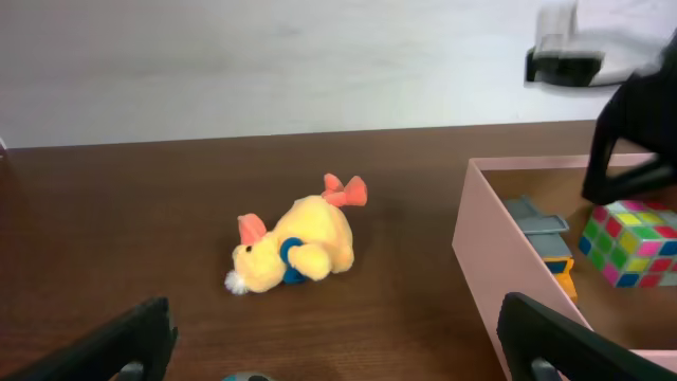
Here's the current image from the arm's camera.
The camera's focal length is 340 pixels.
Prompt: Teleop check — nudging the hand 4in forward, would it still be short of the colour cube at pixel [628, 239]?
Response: yep

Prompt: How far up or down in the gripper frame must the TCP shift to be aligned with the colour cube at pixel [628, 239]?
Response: down by 3.7in

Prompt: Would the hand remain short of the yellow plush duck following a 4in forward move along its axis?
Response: yep

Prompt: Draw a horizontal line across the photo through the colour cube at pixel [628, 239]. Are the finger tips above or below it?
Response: below

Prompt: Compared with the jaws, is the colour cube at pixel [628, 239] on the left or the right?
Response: right

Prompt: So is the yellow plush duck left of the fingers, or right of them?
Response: left

